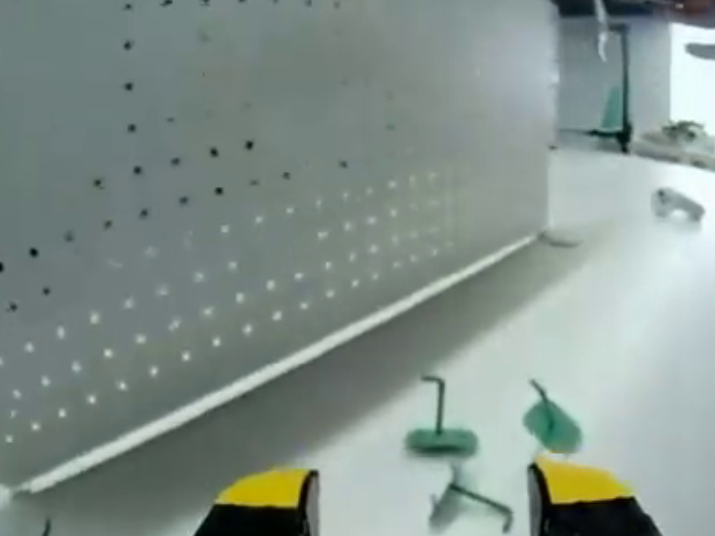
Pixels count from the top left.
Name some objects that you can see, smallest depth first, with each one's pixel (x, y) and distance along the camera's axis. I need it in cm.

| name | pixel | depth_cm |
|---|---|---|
| green hook | [438, 439] | 23.1 |
| green hook | [550, 426] | 23.7 |

